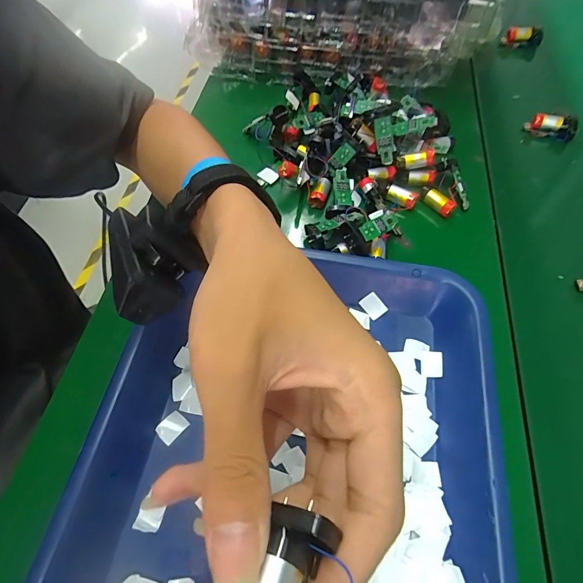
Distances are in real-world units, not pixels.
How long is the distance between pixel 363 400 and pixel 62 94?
253 mm

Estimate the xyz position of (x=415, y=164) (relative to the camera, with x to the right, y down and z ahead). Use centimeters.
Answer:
(12.3, -12.6, 37.3)

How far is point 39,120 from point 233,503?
0.816ft

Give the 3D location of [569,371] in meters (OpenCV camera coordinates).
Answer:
(0.269, 0.077, 0.364)

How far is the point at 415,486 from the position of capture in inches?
9.59

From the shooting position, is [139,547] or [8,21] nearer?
[8,21]

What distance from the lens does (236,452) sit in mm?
111

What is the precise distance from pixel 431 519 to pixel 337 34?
0.47 meters

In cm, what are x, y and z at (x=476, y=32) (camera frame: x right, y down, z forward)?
(20.6, -28.7, 41.7)

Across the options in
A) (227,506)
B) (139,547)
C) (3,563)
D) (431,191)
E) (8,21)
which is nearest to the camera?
(227,506)

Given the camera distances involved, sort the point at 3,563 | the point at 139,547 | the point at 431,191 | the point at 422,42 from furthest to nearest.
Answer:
1. the point at 422,42
2. the point at 431,191
3. the point at 3,563
4. the point at 139,547

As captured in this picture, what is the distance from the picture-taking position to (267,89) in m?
0.49

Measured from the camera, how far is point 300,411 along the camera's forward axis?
0.16 m

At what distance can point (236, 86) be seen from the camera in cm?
49.1

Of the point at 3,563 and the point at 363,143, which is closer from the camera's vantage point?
the point at 3,563

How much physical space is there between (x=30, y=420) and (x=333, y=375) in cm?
29.5

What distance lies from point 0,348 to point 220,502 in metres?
0.26

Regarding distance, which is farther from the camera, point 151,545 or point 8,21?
point 151,545

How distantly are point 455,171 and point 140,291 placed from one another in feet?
1.07

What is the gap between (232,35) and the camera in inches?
17.33

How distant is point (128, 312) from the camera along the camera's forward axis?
0.625 ft

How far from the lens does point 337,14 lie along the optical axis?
1.346 feet

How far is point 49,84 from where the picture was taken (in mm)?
225
